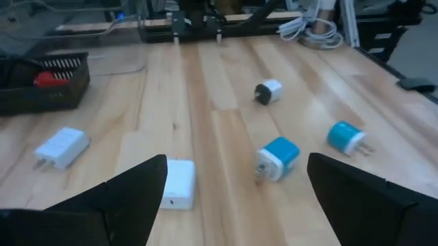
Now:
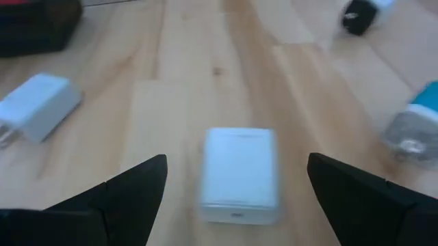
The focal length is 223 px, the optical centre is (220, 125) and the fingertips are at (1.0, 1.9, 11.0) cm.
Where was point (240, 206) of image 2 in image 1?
[173, 196]
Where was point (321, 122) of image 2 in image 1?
[229, 158]
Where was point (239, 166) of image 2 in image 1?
[175, 178]
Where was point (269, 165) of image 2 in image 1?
[189, 178]
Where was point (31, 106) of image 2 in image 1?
[62, 147]
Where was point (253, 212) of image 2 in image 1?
[179, 199]
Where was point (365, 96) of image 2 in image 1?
[257, 143]
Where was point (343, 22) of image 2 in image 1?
[255, 97]
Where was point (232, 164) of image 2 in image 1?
[172, 177]
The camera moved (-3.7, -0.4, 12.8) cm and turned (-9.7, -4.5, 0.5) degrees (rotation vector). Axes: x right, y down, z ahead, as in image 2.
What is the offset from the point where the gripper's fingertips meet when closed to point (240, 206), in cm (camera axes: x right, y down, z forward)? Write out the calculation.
Match in image 1: (173, 196)
Lens distortion: small
Without the rotation = (173, 196) rotated by (9.7, 4.5, -0.5) degrees = (193, 156)
Disparity in y = 156 − 206 = -50 px
Pixels from centre = 156 − 125 = 31 px
Depth = (focal length × move down − pixels from centre × move ahead) ÷ disparity = (223 × (-0.4) − 31 × 12.8) ÷ (-50) = (-89.2 − 396.8) ÷ (-50) = -486 ÷ (-50) = 9.7 cm
Right of the camera = (x − centre x) × depth ÷ focal length = (240 − 220) × 9.7 ÷ 223 = 0.9 cm
Down from the camera = (y − centre y) × depth ÷ focal length = (206 − 125) × 9.7 ÷ 223 = 3.5 cm
From the fingertips = (right, down, depth) − fingertips = (0.9, 3.5, 9.7) − (1.0, 1.9, 11.0) = (-0.1, 1.6, -1.3) cm
If I closed now, would that point be between the fingertips? maybe
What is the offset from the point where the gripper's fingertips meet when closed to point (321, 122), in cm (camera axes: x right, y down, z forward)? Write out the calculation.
Match in image 1: (229, 158)
Lens distortion: small
Without the rotation = (229, 158) rotated by (9.7, 4.5, -0.5) degrees = (247, 120)
Disparity in x = 247 − 321 = -74 px
Pixels from centre = 247 − 220 = 27 px
Depth = (focal length × move right − pixels from centre × move ahead) ÷ disparity = (223 × (-3.7) − 27 × 12.8) ÷ (-74) = (-825.1 − 345.6) ÷ (-74) = -1170.7 ÷ (-74) = 15.8 cm
Right of the camera = (x − centre x) × depth ÷ focal length = (321 − 220) × 15.8 ÷ 223 = 7.2 cm
Down from the camera = (y − centre y) × depth ÷ focal length = (122 − 125) × 15.8 ÷ 223 = -0.2 cm
From the fingertips = (right, down, depth) − fingertips = (7.2, -0.2, 15.8) − (1.0, 1.9, 11.0) = (6.2, -2.1, 4.8) cm
If I closed now, would that point be between the fingertips? no
